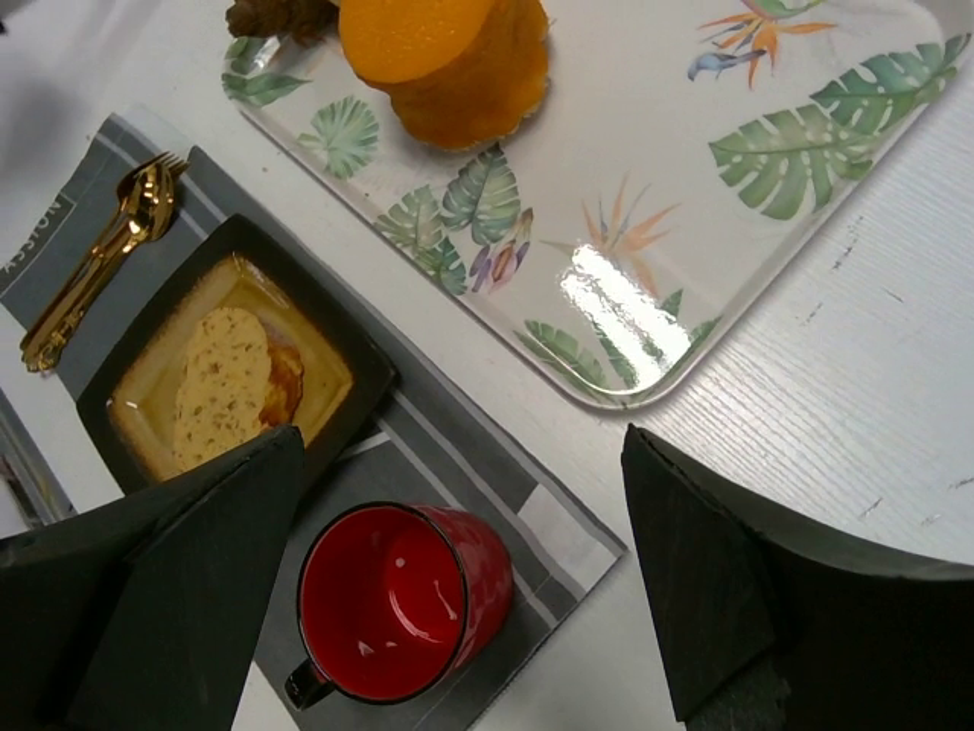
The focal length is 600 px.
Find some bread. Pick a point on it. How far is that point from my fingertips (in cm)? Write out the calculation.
Where the fingertips would meet: pixel (462, 441), depth ≈ 14.9 cm
Bread: pixel (238, 392), depth ≈ 38.8 cm
Forward = object depth - fingertip depth = 38.8 - 14.9 = 23.9 cm
Right of the fingertips ≈ -15.7 cm
Down from the fingertips ≈ -0.5 cm
Straight-line distance = √(forward² + right² + down²) = √(23.9² + (-15.7)² + (-0.5)²) = 28.6 cm
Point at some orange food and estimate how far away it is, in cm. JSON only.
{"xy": [458, 64], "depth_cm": 32.1}
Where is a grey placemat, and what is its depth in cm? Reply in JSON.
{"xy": [431, 450], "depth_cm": 36.7}
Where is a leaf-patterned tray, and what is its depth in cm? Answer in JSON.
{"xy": [702, 130], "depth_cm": 35.4}
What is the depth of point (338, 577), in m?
0.309
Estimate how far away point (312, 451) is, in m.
0.377
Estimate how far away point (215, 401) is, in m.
0.394
